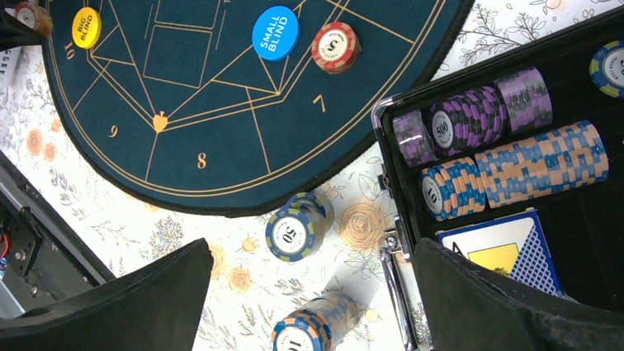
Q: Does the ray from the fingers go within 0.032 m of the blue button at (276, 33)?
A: Nope
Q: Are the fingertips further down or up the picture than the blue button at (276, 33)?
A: Down
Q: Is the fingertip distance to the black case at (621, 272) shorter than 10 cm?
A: Nope
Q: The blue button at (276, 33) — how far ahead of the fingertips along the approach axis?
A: ~10.1 in
